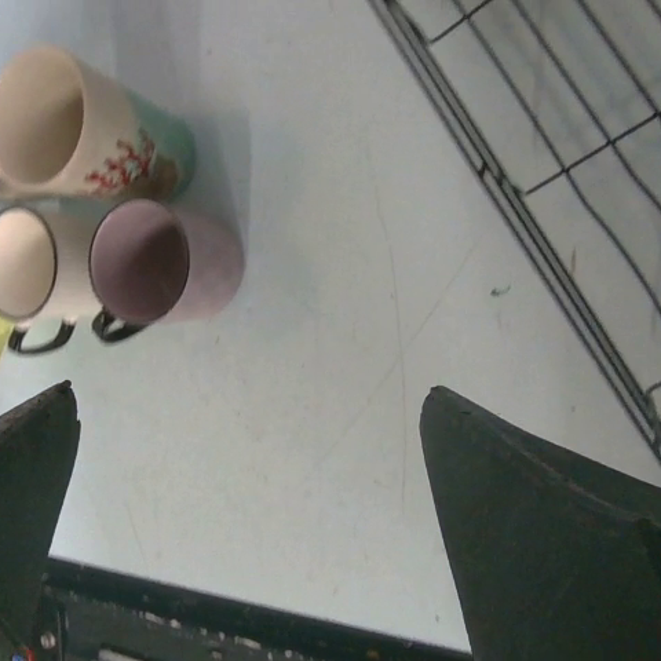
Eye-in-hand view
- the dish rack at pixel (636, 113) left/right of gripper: right
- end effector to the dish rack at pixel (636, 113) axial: 234 millimetres
